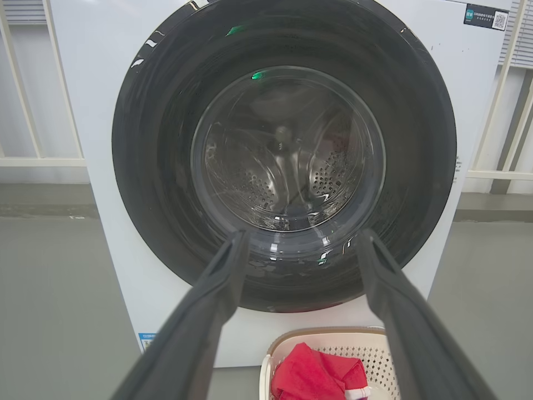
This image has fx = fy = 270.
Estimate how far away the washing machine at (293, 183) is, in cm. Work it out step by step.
Real size ≈ 58.8 cm
Opposite edges: (91, 183), (461, 183)
Apparent size = 461 − 91 = 370 px
Depth = focal length × real size / apparent size = 270 × 58.8 / 370 = 42.9 cm
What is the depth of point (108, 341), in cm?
61.6
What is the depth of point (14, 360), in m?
0.549
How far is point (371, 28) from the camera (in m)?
0.320
